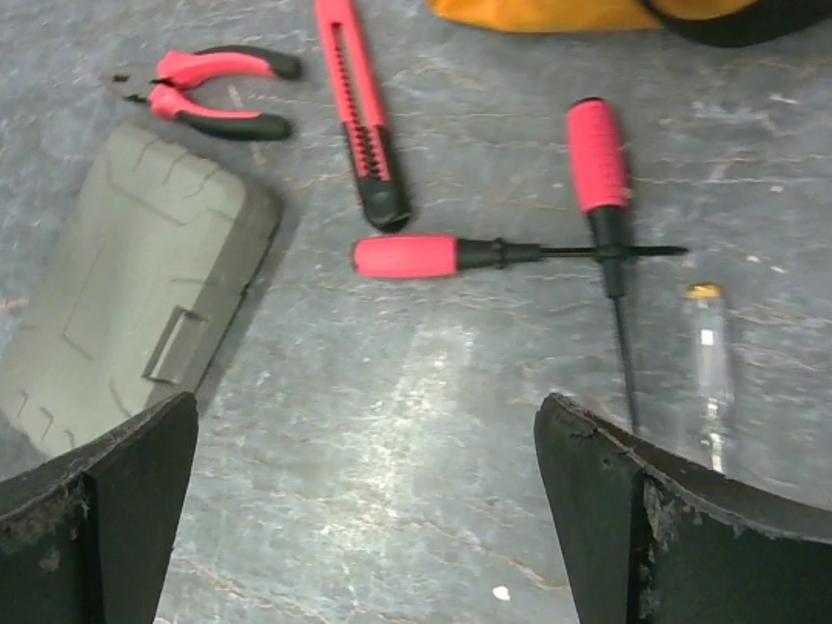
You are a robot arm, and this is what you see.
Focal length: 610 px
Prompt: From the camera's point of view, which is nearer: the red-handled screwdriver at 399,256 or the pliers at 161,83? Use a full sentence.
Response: Comparing the red-handled screwdriver at 399,256 with the pliers at 161,83, the nearer to the camera is the red-handled screwdriver.

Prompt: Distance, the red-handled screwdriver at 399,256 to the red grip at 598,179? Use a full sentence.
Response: The vector from the red-handled screwdriver at 399,256 to the red grip at 598,179 has a length of 101 mm.

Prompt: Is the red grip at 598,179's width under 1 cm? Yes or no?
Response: no

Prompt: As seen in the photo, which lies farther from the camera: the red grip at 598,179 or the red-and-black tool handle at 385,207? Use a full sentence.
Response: Comparing the red grip at 598,179 with the red-and-black tool handle at 385,207, the object at greater depth is the red-and-black tool handle.

